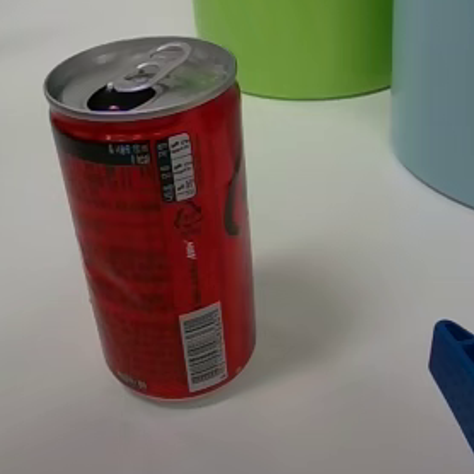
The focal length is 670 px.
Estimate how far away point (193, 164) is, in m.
0.167
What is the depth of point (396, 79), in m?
0.312
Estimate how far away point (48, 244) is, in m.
0.293
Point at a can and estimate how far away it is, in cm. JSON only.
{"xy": [156, 213], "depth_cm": 17.1}
